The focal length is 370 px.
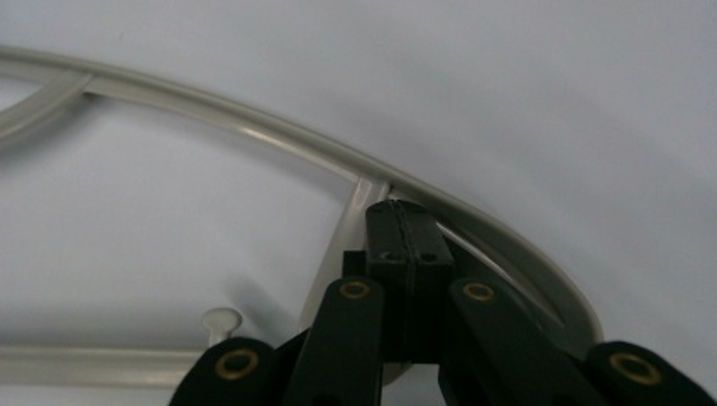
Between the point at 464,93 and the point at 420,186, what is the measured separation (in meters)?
0.05

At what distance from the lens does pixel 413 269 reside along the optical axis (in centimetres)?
7.4

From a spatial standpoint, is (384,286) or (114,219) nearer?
(384,286)

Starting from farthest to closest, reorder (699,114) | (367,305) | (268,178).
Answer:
(699,114) → (268,178) → (367,305)

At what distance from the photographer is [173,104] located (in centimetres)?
12.6

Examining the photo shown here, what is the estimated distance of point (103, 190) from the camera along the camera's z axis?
12.5 cm

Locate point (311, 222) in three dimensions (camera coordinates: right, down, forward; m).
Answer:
(-0.013, 0.005, 0.102)

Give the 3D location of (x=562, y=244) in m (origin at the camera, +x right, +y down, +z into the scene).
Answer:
(0.067, 0.014, 0.120)

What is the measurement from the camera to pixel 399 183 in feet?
0.35

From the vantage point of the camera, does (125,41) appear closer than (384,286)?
No

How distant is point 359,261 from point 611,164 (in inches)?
3.93

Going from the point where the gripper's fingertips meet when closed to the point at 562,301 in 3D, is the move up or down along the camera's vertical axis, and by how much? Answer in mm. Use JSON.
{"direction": "down", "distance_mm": 20}

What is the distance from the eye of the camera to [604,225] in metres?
0.12

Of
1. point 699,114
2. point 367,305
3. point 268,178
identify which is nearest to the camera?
point 367,305

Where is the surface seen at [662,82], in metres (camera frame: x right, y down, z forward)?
(0.111, -0.044, 0.133)

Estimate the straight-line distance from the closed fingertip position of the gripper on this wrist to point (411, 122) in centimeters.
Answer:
4.1

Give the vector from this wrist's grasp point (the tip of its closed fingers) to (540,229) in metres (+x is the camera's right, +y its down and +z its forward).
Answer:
(0.051, 0.002, 0.007)

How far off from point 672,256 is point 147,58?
19.6 cm

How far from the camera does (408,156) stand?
0.12 metres

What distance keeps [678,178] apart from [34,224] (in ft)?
0.72

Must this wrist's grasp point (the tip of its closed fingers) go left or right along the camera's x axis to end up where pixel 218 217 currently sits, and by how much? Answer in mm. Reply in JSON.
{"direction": "left", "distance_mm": 55}

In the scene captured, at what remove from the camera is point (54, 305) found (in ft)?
0.39

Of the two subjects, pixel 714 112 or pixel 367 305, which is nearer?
pixel 367 305

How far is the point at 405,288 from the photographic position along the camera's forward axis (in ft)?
0.25

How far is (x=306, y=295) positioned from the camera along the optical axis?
96 millimetres

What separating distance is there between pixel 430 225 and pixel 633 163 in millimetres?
88

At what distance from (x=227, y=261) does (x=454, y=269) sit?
0.08 meters
